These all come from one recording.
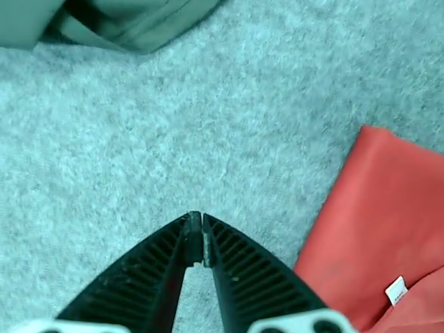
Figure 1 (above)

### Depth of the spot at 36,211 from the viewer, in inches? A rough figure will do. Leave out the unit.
9

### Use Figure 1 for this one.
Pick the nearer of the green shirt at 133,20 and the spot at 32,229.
green shirt at 133,20

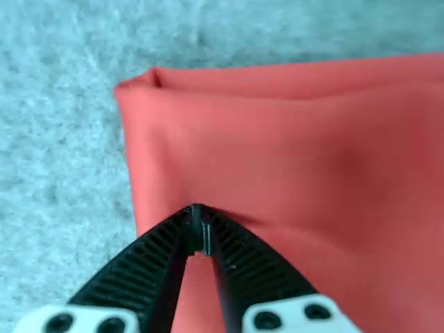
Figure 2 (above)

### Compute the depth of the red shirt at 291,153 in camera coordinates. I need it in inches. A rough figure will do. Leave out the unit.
5

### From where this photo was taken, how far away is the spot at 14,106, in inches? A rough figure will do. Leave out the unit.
5

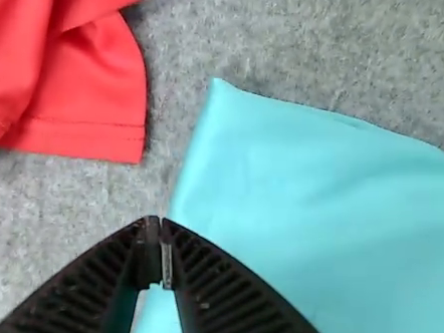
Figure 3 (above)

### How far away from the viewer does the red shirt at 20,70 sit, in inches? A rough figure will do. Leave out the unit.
7

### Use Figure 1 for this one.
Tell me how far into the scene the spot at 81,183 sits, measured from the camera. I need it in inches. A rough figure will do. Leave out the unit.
9

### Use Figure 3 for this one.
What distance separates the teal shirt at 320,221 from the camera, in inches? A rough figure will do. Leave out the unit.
8

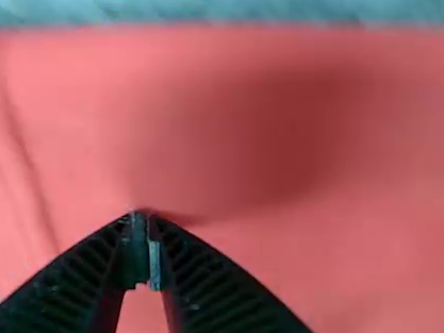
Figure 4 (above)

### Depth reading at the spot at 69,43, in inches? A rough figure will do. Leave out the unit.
4

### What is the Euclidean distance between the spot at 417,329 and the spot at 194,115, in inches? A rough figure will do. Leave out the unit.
5

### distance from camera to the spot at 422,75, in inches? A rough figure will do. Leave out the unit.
5

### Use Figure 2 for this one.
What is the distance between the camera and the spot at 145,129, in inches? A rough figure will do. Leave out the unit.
5

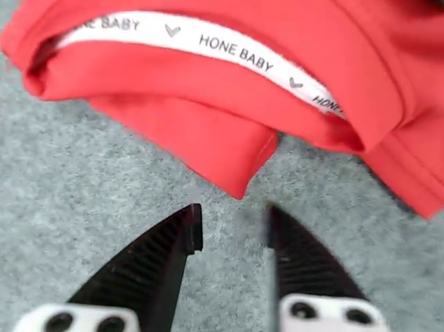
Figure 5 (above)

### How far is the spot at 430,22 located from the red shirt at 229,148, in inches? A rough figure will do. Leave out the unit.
3

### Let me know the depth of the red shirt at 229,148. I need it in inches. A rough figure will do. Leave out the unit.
5

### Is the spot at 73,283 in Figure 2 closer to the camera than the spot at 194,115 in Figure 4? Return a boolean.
false

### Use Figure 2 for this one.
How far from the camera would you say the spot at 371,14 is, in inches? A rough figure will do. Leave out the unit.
4

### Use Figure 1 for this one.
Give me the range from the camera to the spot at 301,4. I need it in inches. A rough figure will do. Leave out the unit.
8

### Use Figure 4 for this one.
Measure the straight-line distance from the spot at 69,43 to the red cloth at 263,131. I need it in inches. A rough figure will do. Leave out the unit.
2

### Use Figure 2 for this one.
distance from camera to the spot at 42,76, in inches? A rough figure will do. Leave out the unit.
5

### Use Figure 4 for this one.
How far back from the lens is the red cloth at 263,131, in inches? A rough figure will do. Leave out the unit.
5

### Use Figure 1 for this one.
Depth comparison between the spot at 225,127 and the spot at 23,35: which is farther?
spot at 225,127

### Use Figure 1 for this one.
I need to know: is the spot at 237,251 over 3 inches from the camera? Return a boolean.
true

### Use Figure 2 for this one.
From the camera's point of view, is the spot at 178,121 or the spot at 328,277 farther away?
spot at 328,277

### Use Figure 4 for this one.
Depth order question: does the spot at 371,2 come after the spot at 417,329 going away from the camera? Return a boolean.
false

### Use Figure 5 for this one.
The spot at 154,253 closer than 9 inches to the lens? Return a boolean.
true

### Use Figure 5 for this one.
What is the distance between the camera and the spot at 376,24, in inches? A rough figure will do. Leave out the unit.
4

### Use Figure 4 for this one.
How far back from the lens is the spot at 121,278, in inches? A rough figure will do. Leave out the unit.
5

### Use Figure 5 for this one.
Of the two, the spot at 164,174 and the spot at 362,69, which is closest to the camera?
spot at 362,69

